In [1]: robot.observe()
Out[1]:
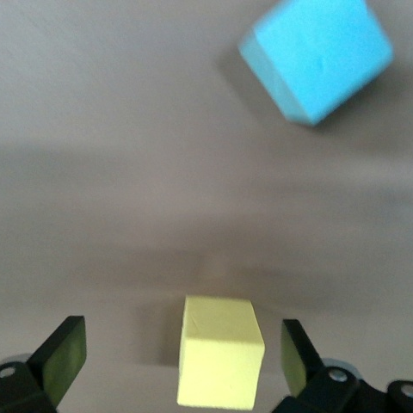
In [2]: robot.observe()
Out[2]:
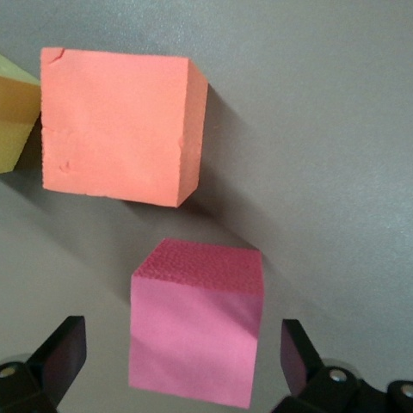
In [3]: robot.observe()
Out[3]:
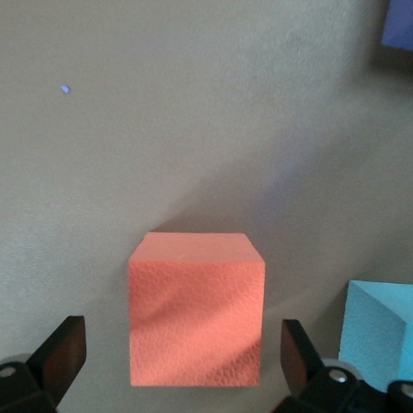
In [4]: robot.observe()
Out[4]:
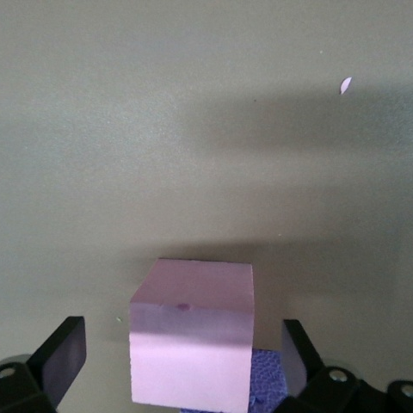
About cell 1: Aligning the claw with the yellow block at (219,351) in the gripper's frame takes 2.1 centimetres to the right and 4.7 centimetres down.
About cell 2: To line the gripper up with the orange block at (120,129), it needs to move 2.4 centimetres to the left.
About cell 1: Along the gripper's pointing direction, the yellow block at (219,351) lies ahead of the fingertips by 7.3 centimetres.
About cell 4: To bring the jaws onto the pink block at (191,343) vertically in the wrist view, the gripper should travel 0.4 centimetres down.
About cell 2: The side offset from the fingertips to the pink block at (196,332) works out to 0.6 centimetres to the right.
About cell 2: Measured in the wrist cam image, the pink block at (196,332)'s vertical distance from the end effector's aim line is 0.8 centimetres up.
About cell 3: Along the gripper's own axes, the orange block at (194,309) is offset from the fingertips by 0.6 centimetres to the right, 2.0 centimetres up and 1.7 centimetres back.
